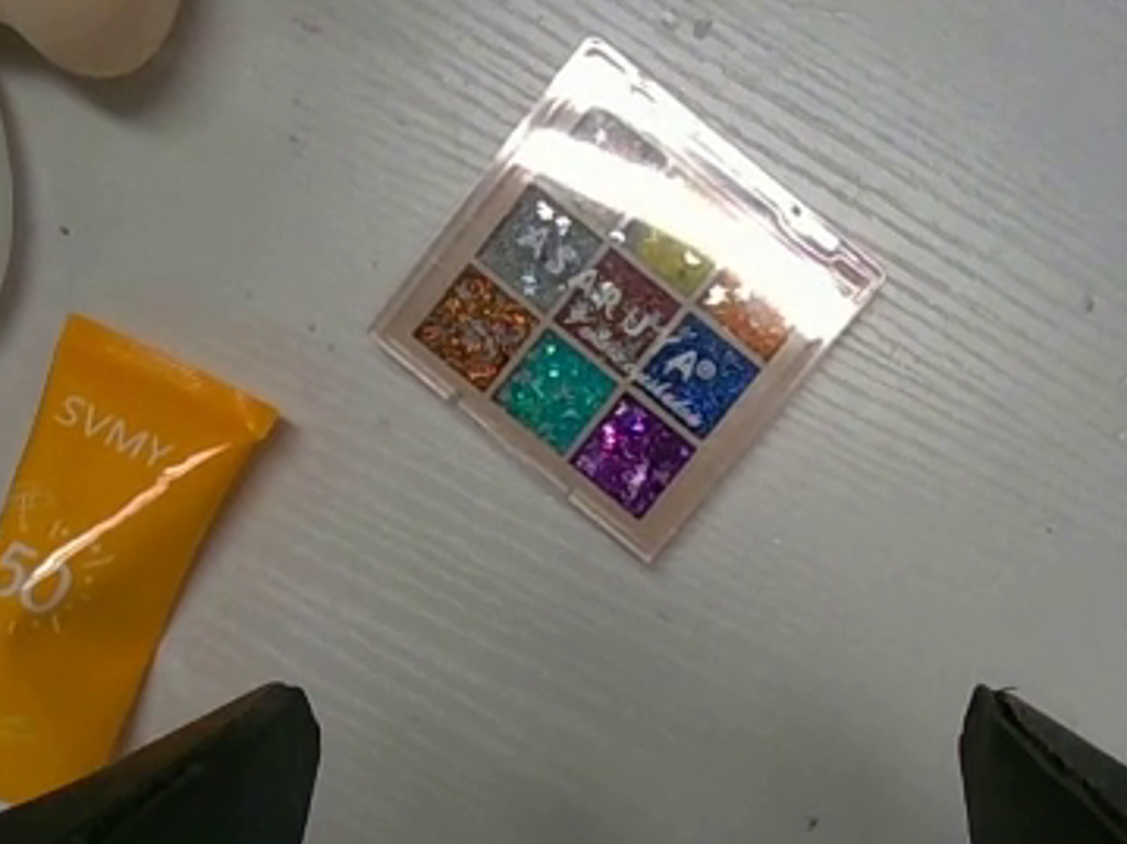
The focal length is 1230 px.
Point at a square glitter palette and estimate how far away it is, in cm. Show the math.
Pixel: (629, 299)
Edge pixels: (481, 184), (770, 421)
Size in pixels = √((770 - 481)² + (421 - 184)²) = 374 px
Real size ≈ 7.1 cm
Depth = focal length × real size / size in pixels = 1230 × 7.1 / 374 = 23.4 cm
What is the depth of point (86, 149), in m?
0.239
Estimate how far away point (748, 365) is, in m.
0.236
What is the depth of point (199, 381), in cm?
23.0
